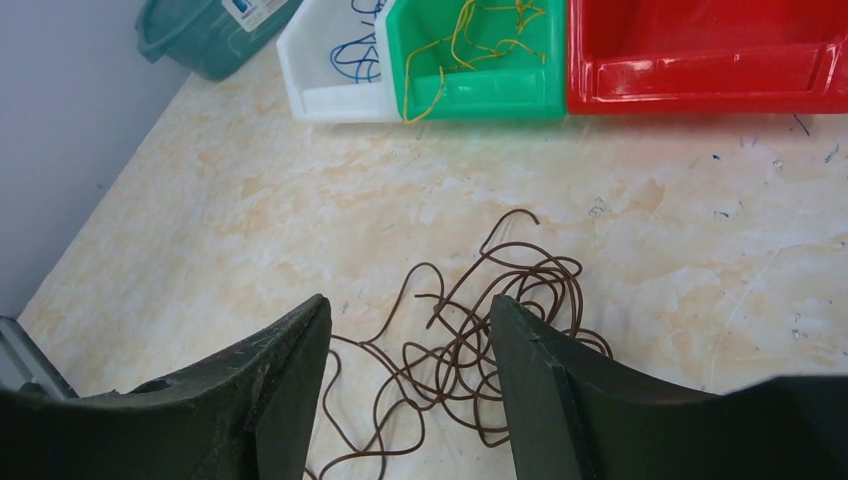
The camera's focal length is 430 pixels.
Operator: is the red plastic bin located at 666,55 right of the gripper? Answer yes or no.
Robot: yes
Operator: Would translating the gripper in the image's +x direction increase its horizontal distance from the green plastic bin located at 513,89? Answer yes or no.
Robot: no
Operator: The green plastic bin located at 513,89 stays where it is. Does the shallow white plastic bin located at 331,47 need to be moved left or right to reach it?
Robot: right
Operator: is the shallow white plastic bin located at 331,47 farther from the camera than the red plastic bin located at 666,55 or closer? one word please
Robot: farther
Operator: To reach the green plastic bin located at 513,89, which is stationary, would the shallow white plastic bin located at 331,47 move closer to the camera or farther from the camera?
Robot: closer
